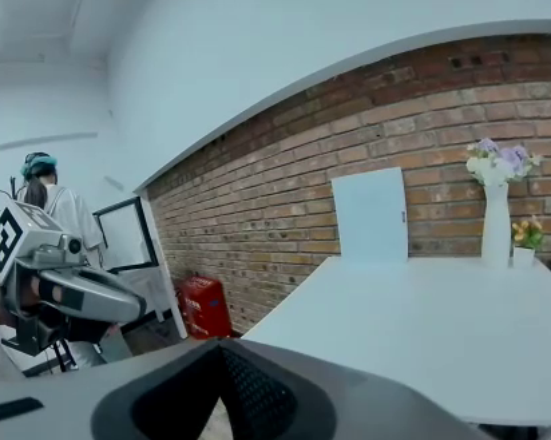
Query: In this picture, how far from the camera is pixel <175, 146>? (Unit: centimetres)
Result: 115.2 cm
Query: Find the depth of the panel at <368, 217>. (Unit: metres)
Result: 0.738 m
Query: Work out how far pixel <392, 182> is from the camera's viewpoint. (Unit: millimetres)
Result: 673 mm
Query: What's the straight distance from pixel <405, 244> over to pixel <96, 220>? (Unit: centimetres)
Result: 174.0 cm
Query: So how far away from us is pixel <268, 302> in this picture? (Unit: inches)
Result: 46.9 in
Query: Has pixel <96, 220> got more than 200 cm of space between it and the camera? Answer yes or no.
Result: no
